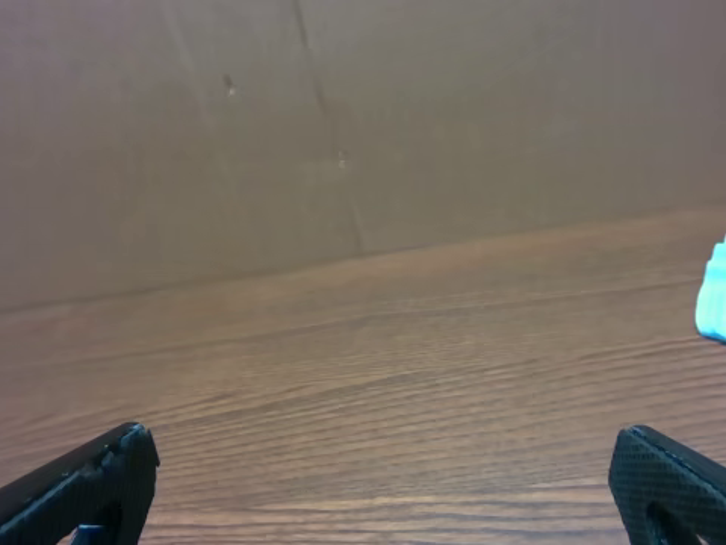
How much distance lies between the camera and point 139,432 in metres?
0.092

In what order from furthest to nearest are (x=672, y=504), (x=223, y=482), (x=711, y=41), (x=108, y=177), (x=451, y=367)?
(x=108, y=177), (x=711, y=41), (x=451, y=367), (x=223, y=482), (x=672, y=504)

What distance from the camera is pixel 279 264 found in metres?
0.669

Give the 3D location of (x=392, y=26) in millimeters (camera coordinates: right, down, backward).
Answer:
(32, -259, -514)

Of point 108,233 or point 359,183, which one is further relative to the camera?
point 108,233

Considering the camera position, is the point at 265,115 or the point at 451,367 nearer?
the point at 451,367

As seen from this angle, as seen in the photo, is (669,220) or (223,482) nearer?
(223,482)

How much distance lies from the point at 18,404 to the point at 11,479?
0.124 m

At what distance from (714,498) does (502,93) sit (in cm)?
53.1

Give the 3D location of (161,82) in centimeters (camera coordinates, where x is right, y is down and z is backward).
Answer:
(-23.2, -21.9, -57.0)

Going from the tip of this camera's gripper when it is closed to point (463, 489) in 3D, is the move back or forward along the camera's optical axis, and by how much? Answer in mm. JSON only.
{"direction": "forward", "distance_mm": 202}

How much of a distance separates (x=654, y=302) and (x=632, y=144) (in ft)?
0.710

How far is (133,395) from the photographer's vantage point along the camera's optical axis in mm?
477

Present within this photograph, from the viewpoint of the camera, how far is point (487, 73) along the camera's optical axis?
0.525 m

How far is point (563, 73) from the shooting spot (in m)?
0.515

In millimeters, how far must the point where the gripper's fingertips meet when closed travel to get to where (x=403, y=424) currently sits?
276

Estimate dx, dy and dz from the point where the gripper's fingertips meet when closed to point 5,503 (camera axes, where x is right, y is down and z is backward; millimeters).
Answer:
(-49, -5, 31)

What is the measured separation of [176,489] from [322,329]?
0.665 ft

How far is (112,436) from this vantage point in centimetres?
8.5

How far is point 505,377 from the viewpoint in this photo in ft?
1.232

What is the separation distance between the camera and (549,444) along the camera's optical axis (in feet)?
1.019

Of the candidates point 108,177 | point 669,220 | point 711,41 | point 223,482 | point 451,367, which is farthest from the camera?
point 108,177

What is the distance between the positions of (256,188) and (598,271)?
1.339ft

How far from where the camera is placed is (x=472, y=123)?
1.812ft

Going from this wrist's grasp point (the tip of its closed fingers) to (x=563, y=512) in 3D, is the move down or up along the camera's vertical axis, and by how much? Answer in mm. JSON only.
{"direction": "down", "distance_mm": 99}

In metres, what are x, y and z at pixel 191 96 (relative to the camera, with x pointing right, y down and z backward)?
(-0.198, -0.204, -0.574)

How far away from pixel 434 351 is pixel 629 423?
6.43 inches
